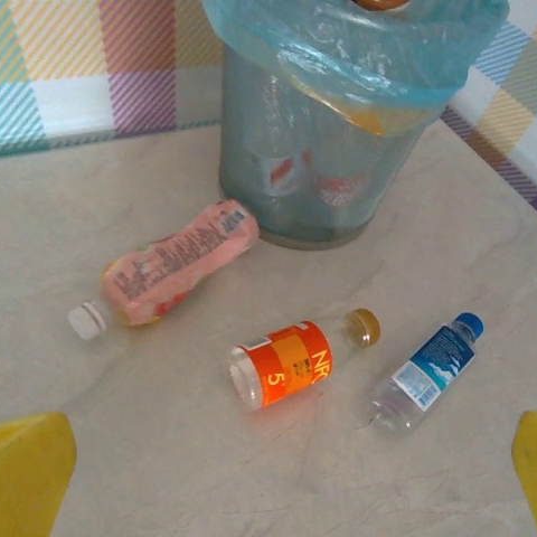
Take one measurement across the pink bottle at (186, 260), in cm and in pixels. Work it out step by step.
Physical size: about 20.5 cm
Edge pixels: (73, 326), (255, 221)
Apparent size = sqrt((255 - 73)^2 + (326 - 221)^2) = 210 px
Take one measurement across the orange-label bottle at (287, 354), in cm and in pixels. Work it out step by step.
Physical size: about 5.4 cm
Edge pixels: (278, 331), (301, 388)
Apparent size = sqrt((301 - 278)^2 + (388 - 331)^2) = 61 px
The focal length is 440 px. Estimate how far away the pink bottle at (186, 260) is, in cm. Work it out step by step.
Depth = focal length * physical size / apparent size = 440 * 20.5 / 210 = 43.0 cm
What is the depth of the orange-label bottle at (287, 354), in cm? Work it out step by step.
Depth = focal length * physical size / apparent size = 440 * 5.4 / 61 = 39.0 cm
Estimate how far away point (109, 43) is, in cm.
52.0
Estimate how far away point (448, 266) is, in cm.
57.4
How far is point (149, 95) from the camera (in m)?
0.596
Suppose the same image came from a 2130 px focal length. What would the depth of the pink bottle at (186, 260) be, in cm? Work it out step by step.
Depth = focal length * physical size / apparent size = 2130 * 20.5 / 210 = 207.9 cm
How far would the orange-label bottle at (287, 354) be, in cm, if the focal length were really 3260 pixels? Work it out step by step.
Depth = focal length * physical size / apparent size = 3260 * 5.4 / 61 = 288.6 cm
